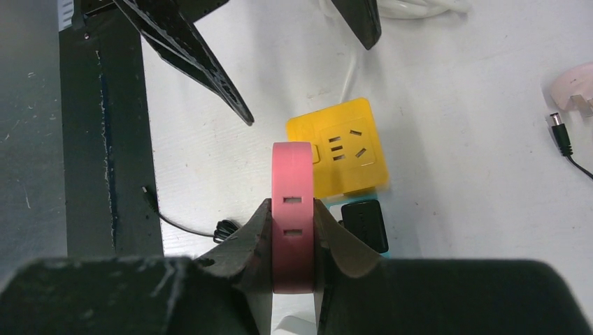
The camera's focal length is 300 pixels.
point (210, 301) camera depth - 4.7 centimeters
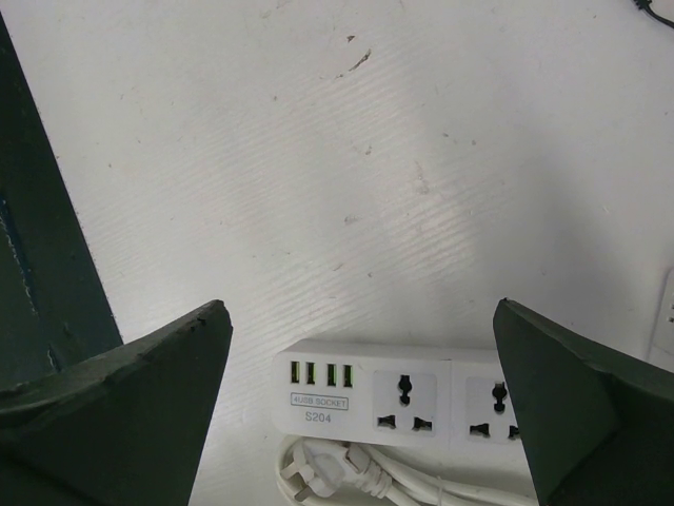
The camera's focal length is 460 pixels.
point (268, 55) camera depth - 29.5 centimeters
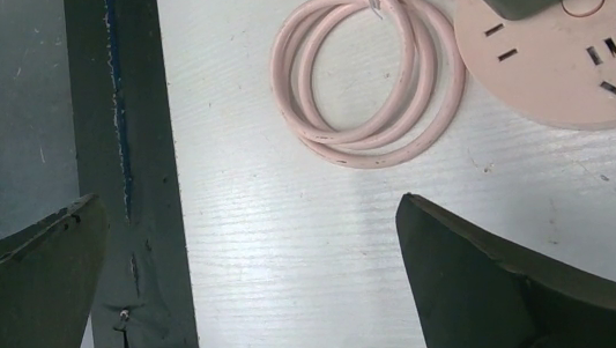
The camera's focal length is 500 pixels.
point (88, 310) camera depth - 13.1 centimeters
